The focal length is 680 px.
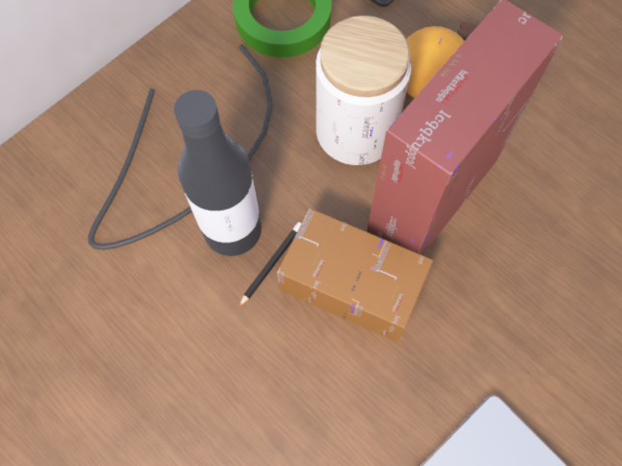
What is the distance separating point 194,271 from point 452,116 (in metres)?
0.312

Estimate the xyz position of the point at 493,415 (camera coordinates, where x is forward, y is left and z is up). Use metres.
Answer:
(0.618, -0.166, -0.166)

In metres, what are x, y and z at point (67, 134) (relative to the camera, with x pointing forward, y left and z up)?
(0.740, 0.262, 0.106)

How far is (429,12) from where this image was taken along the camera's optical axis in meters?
0.797

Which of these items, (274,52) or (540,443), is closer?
(540,443)

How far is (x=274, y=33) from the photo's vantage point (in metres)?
0.757

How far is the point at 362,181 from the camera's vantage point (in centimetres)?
71.7

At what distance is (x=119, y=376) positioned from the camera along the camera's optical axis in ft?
2.117

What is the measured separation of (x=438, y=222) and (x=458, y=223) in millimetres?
84

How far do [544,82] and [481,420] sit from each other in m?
0.386

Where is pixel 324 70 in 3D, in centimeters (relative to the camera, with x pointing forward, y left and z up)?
(60.6, -1.2, 14.5)

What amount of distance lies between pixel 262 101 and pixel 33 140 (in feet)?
0.817

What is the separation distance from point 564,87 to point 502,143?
0.158 metres

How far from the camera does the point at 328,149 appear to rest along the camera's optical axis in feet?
2.343

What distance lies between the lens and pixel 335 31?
2.012ft

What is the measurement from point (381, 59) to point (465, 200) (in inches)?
7.27

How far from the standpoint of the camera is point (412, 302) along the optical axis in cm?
60.8

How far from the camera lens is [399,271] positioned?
619 mm

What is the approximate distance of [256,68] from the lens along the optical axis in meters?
0.764
